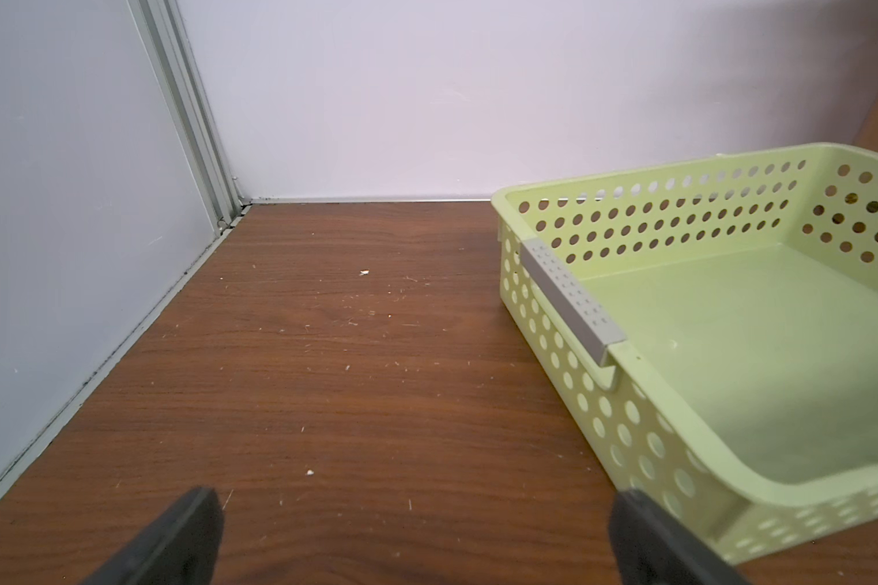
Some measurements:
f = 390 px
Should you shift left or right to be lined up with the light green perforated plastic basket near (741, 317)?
Right.
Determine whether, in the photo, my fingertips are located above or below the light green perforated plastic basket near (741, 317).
Below.
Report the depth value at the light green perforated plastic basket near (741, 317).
0.28 m.
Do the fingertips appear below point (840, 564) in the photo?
No.
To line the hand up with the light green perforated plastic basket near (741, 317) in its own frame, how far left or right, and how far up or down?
0.24 m right, then 0.07 m down.
